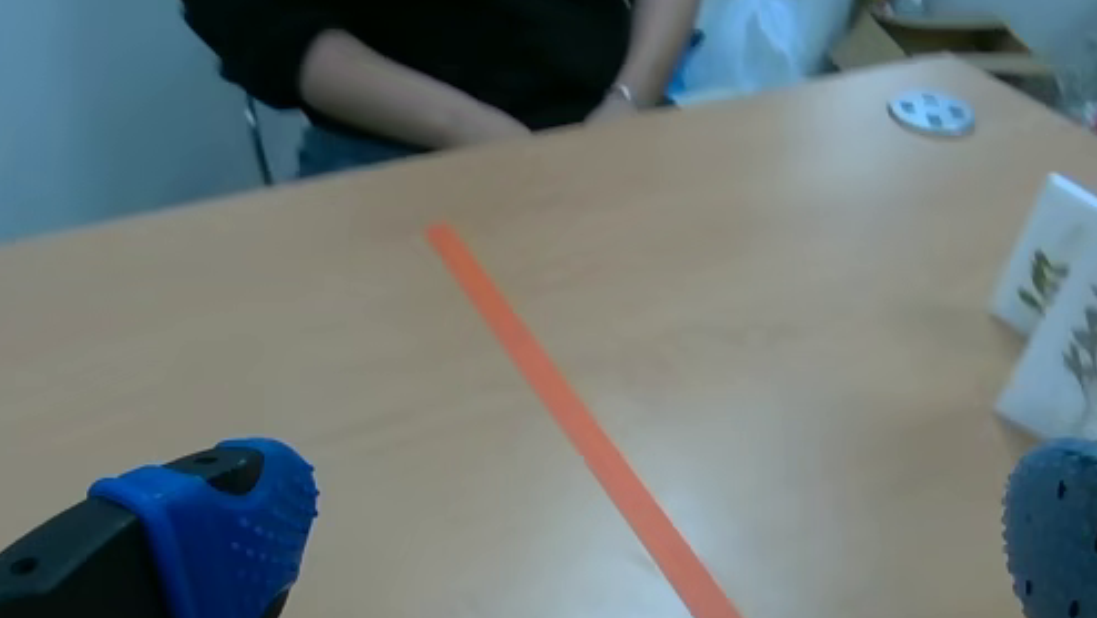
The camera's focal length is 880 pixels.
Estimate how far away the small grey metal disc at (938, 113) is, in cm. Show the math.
Physical span ≈ 7.6 cm
Edges: (886, 109), (972, 117)
Apparent span = √((972 - 886)² + (117 - 109)²) = 86 px
Distance from the camera = focal length · physical span / apparent span = 880 · 7.6 / 86 = 77.8 cm
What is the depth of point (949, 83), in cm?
81.0
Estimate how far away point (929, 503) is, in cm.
45.5
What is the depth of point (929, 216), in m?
0.65
